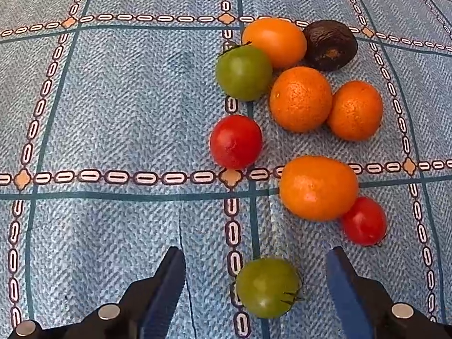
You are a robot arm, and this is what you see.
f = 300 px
Input: Where would the dark brown fruit at [330, 40] land, top or bottom, once the image is given a quarter-turn clockwise?
Output: Bottom.
Input: When the dark brown fruit at [330, 40] is dragged toward the photo's centre, which side of it trails, left or right?
Output: Right.
